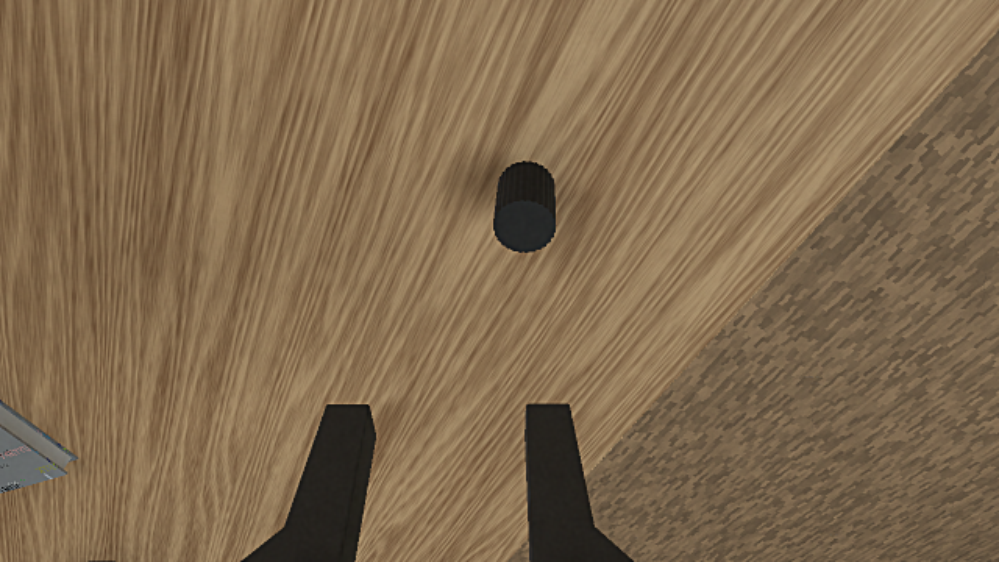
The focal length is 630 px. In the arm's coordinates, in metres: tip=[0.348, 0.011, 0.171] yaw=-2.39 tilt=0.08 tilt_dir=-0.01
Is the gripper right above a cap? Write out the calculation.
Cap: at (525, 208)
Going straight down, the gripper lands at: (482, 200)
Gap right in the image ≈ 0.014 m
Gap up in the image ≈ 0.012 m
Image right, in the arm's axes = (cos(yaw), sin(yaw)) = (cos(-2.39), sin(-2.39)) = (-0.731, -0.683)
Image up, in the arm's axes = (-sin(yaw), cos(yaw)) = (0.683, -0.731)
Move = gap right × image right + gap up × image up = 0.014 × (-0.731, -0.683) + 0.012 × (0.683, -0.731) = (-0.002, -0.018) m
Goal = tip + move = (0.348, 0.011) + (-0.002, -0.018) = (0.346, -0.007) m
Distance to move = √((-0.002)² + (-0.018)²) = 0.018 m
Lined up (within 0.02 m)? 0.018 < 0.02, so yes
